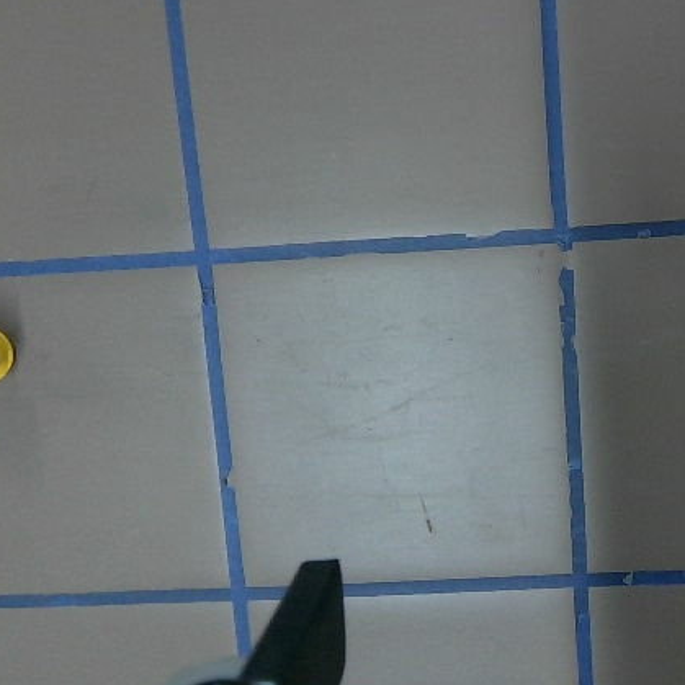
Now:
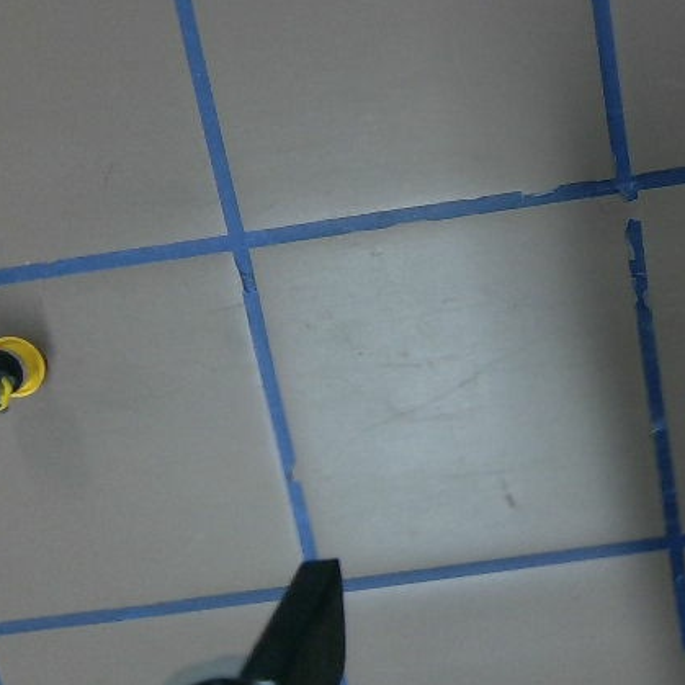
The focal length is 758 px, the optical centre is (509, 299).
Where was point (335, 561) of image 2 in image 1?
on the gripper
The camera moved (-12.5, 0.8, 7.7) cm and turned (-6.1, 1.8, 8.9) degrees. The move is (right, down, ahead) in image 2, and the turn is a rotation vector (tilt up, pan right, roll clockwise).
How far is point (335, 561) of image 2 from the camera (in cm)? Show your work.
In image 1: it moves with the camera, so can't triangulate
Estimated depth ~ 14.3 cm
